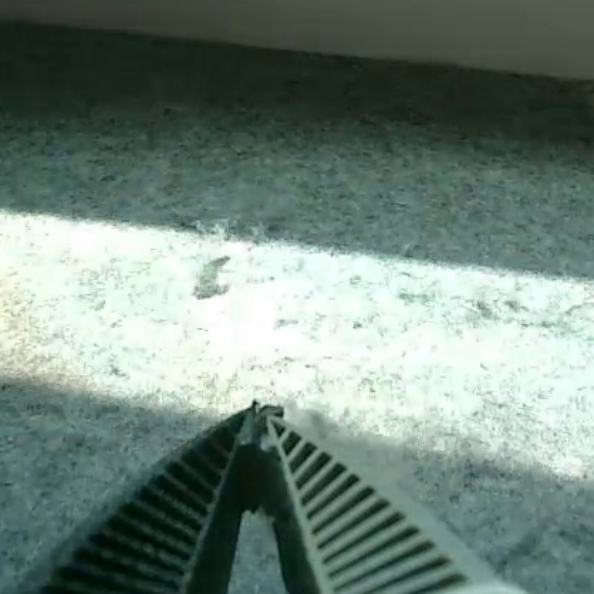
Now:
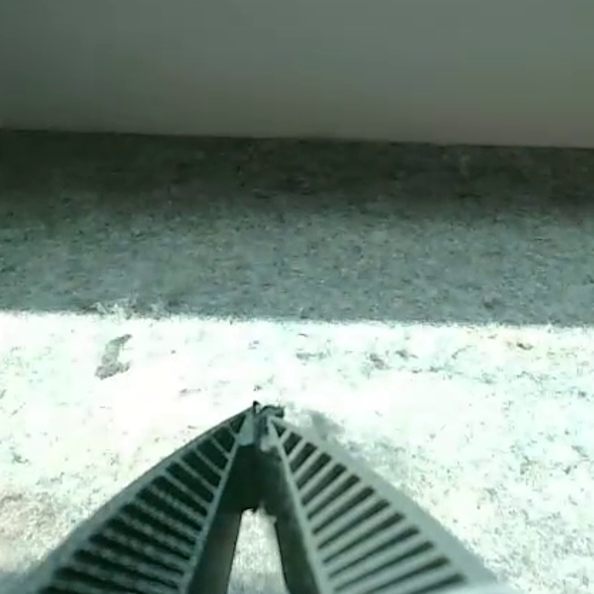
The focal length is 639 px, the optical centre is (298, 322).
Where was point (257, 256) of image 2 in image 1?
[362, 186]
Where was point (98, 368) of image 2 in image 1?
[196, 288]
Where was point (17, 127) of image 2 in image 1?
[120, 30]
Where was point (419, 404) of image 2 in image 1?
[528, 360]
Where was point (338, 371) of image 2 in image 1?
[443, 316]
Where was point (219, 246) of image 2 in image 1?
[322, 172]
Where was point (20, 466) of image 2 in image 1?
[118, 379]
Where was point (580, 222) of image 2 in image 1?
out of view
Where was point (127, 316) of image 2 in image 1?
[226, 237]
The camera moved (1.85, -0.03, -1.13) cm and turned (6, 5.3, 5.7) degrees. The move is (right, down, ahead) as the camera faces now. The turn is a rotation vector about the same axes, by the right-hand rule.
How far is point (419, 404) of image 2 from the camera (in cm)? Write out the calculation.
Match in image 1: (528, 360)
Lens distortion: small
Without the rotation = (528, 360) rotated by (-6, -5.3, -5.7) degrees = (471, 406)
Parallax in x = 471 - 419 = 52 px
Pixels from centre = 471 - 298 = 173 px
Depth = (focal length * move right - pixels from centre * move ahead) / parallax = (639 * 1.85 - 173 * (-1.13)) / 52 = (1182.15 - (-195.49)) / 52 = 1377.64 / 52 = 26.5 cm
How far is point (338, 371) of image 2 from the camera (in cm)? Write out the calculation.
Match in image 1: (443, 316)
Lens distortion: small
Without the rotation = (443, 316) rotated by (-6, -5.3, -5.7) degrees = (384, 371)
Parallax in x = 384 - 338 = 46 px
Pixels from centre = 384 - 298 = 86 px
Depth = (focal length * move right - pixels from centre * move ahead) / parallax = (639 * 1.85 - 86 * (-1.13)) / 46 = (1182.15 - (-97.18)) / 46 = 1279.33 / 46 = 27.8 cm
